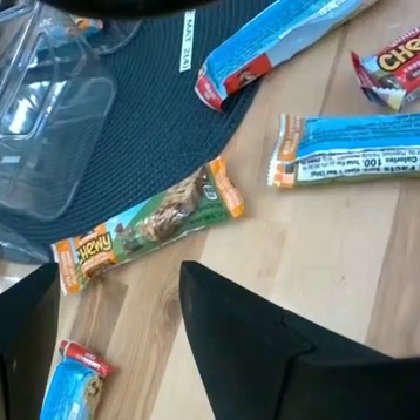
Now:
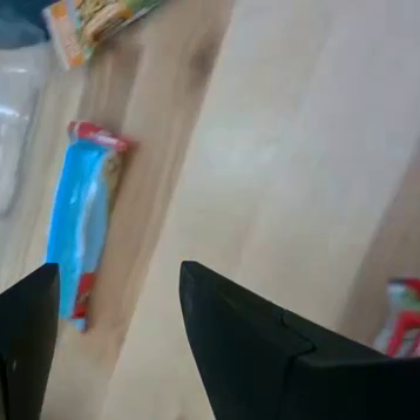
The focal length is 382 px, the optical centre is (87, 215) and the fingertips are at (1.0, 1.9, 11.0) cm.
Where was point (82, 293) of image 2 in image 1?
out of view
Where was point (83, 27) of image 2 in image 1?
[81, 264]
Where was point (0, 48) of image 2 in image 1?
[11, 261]
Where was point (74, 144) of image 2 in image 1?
[63, 362]
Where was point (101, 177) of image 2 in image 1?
[83, 399]
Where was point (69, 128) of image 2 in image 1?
[61, 346]
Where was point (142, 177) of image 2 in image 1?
[121, 401]
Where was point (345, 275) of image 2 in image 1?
out of view
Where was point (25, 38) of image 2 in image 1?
[33, 258]
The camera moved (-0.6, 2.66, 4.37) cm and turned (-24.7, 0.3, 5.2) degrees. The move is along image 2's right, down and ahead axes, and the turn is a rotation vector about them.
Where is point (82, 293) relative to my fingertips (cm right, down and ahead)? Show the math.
Match in image 1: out of view, so can't triangulate
Depth ≈ 23.1 cm
Right of the camera = (x - centre x) × depth / focal length = (82 - 87) × 23.1 / 382 = -0.3 cm
Down from the camera = (y - centre y) × depth / focal length = (293 - 215) × 23.1 / 382 = 4.7 cm
Offset = (right, down, depth) - fingertips = (-0.3, 4.7, 23.1) - (1.0, 1.9, 11.0) = (-1.3, 2.8, 12.1) cm
Is that point where the fingertips would close? no
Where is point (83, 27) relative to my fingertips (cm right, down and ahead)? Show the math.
Match in image 1: (81, 264)
Lens distortion: small
Without the rotation = (81, 264) rotated by (24.7, -0.3, -5.2) degrees = (76, 96)
Parallax in y = 96 - 27 = 69 px
Pixels from centre = 96 - 215 = -119 px
Depth = (focal length × move down - pixels from centre × move ahead) / parallax = (382 × 2.66 - (-119) × 4.37) / 69 = (1016.12 - (-520.03)) / 69 = 1536.15 / 69 = 22.3 cm
Right of the camera = (x - centre x) × depth / focal length = (83 - 87) × 22.3 / 382 = -0.2 cm
Down from the camera = (y - centre y) × depth / focal length = (27 - 215) × 22.3 / 382 = -11.0 cm
Offset = (right, down, depth) - fingertips = (-0.2, -11.0, 22.3) - (1.0, 1.9, 11.0) = (-1.2, -12.9, 11.3) cm
Is that point where the fingertips would close? no
